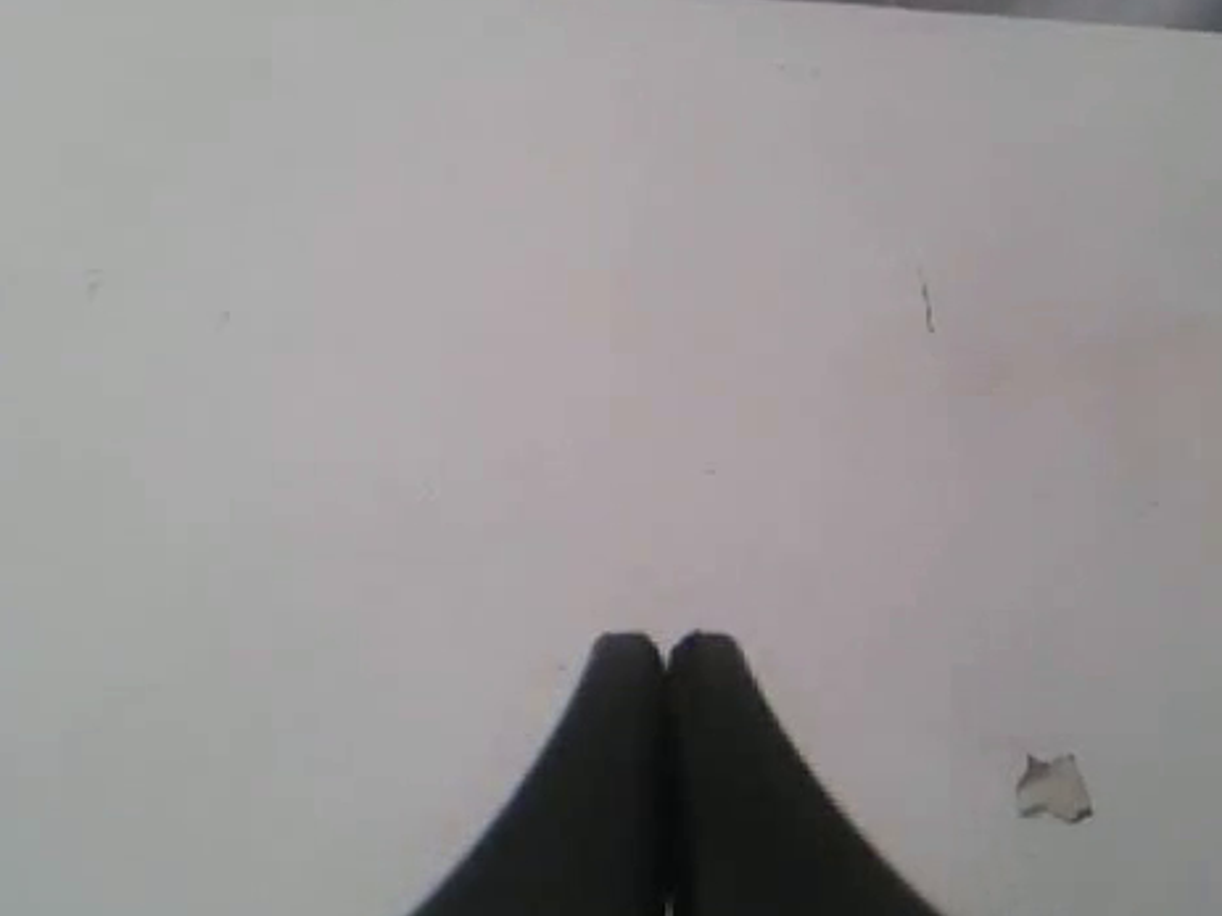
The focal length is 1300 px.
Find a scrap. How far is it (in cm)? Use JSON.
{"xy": [1054, 790], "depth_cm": 36.7}
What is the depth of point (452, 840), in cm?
34.2
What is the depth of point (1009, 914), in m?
0.339
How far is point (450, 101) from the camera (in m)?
0.627
